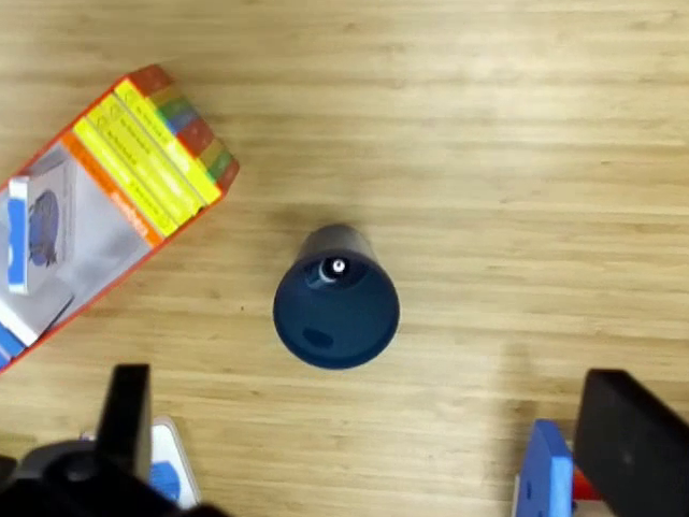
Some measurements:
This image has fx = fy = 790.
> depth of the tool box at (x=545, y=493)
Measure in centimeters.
Approx. 62.1 cm
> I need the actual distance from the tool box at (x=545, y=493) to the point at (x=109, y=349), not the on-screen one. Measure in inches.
Approx. 14.9 in
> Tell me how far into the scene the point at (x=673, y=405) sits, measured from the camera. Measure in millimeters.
Approx. 691 mm
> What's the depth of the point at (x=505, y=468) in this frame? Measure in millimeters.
Approx. 712 mm
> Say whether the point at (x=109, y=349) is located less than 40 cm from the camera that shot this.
No
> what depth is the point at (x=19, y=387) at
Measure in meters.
Approx. 0.694 m
